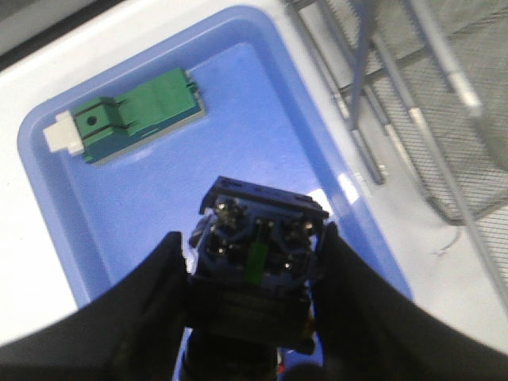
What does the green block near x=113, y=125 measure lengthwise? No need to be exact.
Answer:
Somewhere around 0.11 m.
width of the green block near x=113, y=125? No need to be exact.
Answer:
That'd be about 0.05 m.
